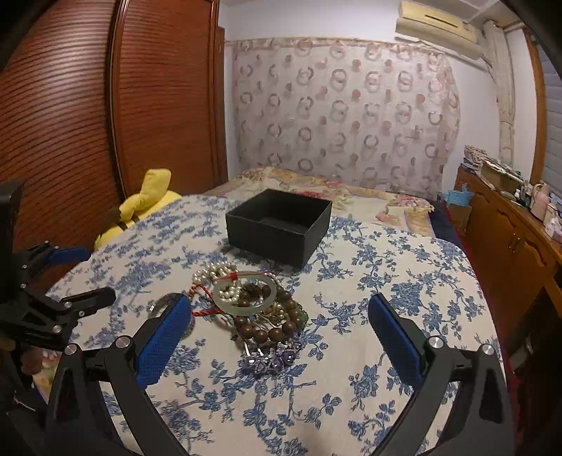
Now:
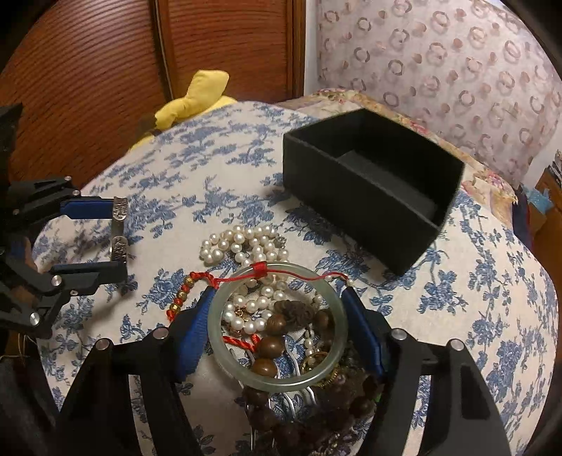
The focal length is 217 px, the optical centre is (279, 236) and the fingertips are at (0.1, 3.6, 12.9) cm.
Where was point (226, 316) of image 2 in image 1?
[217, 298]
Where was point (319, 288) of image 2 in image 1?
[261, 278]
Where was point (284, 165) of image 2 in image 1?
[228, 232]
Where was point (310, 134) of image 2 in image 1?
[239, 212]
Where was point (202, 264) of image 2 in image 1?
[195, 285]
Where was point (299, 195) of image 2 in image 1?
[239, 246]
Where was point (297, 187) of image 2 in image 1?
[237, 242]
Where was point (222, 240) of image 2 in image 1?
[203, 271]
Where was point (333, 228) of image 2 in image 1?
[260, 257]
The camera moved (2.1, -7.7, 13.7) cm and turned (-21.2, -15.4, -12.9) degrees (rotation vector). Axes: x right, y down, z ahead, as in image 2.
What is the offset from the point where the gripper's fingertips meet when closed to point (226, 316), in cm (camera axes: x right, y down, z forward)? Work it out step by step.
Same point in image 1: (217, 298)
Lens distortion: small
Corrected for the turn = (217, 298) rotated by (21.2, 15.4, 12.9) degrees = (275, 207)
Parallax in y = 207 − 316 = -109 px
Pixels from centre = 207 − 236 = -29 px
Depth = (focal length × move down − pixels from centre × move ahead) ÷ parallax = (217 × (-7.7) − (-29) × 13.7) ÷ (-109) = (-1670.9 − (-397.3)) ÷ (-109) = -1273.6 ÷ (-109) = 11.7 cm
Right of the camera ≈ -3.1 cm
Down from the camera ≈ 4.6 cm
From the fingertips = (right, down, depth) − fingertips = (-3.1, 4.6, 11.7) − (0.1, 3.6, 12.9) = (-3.2, 1.0, -1.2) cm
Between the fingers? maybe
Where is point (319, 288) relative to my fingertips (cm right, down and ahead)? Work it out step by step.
Same point in image 1: (261, 278)
Lens distortion: small
Corrected for the turn = (261, 278) rotated by (21.2, 15.4, 12.9) degrees = (320, 199)
Parallax in y = 199 − 288 = -89 px
Pixels from centre = 199 − 236 = -37 px
Depth = (focal length × move down − pixels from centre × move ahead) ÷ parallax = (217 × (-7.7) − (-37) × 13.7) ÷ (-89) = (-1670.9 − (-506.9)) ÷ (-89) = -1164 ÷ (-89) = 13.1 cm
Right of the camera = (x − centre x) × depth ÷ focal length = (319 − 279) × 13.1 ÷ 217 = 2.4 cm
Down from the camera = (y − centre y) × depth ÷ focal length = (288 − 236) × 13.1 ÷ 217 = 3.1 cm
From the fingertips = (right, down, depth) − fingertips = (2.4, 3.1, 13.1) − (0.1, 3.6, 12.9) = (2.3, -0.5, 0.2) cm
Between the fingers? maybe
